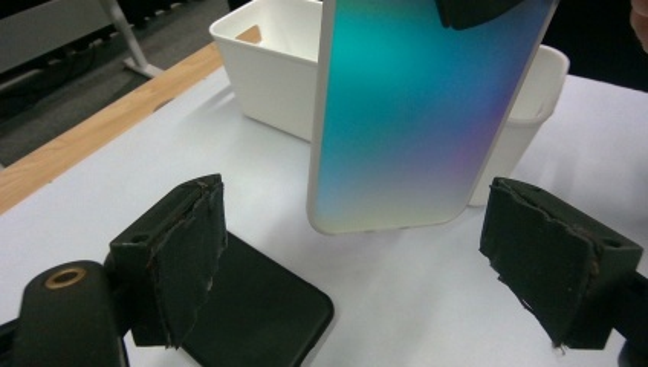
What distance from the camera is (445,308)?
218 mm

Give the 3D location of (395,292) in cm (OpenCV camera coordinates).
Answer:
(4.8, 7.4, 22.6)

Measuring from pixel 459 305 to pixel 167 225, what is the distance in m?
0.205

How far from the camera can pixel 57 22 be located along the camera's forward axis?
1330mm

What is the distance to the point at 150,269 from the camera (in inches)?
2.44

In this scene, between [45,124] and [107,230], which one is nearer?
[107,230]

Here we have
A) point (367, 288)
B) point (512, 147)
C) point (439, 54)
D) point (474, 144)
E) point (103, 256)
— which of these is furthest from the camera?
point (103, 256)

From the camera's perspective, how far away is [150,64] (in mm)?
1626

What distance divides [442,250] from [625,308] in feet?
0.608

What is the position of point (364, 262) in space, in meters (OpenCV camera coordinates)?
(0.029, 0.057, 0.242)

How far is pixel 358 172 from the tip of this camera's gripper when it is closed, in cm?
2.6

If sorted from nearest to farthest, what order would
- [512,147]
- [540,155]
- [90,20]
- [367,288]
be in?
[512,147]
[367,288]
[540,155]
[90,20]

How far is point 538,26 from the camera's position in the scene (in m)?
0.109

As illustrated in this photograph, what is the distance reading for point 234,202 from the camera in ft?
0.933

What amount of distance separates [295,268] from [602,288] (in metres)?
0.197

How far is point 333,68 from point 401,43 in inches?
0.87

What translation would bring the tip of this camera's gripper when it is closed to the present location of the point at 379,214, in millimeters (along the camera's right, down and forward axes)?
(17, 7, 43)

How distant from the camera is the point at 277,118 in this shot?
12.71 inches

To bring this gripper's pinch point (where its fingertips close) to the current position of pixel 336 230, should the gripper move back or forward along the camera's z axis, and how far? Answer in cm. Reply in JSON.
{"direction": "forward", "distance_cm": 4.4}

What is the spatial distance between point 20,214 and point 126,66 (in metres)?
1.710

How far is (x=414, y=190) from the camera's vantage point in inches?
5.88

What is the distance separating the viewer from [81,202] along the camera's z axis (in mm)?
294

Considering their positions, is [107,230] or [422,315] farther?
[107,230]

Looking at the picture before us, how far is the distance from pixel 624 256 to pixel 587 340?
0.020 metres

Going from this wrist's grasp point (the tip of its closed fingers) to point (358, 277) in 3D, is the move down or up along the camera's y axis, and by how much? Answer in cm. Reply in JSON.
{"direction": "down", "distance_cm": 5.8}

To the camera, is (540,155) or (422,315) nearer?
(422,315)

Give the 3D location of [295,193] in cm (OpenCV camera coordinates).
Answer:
(-2.5, 0.8, 28.7)
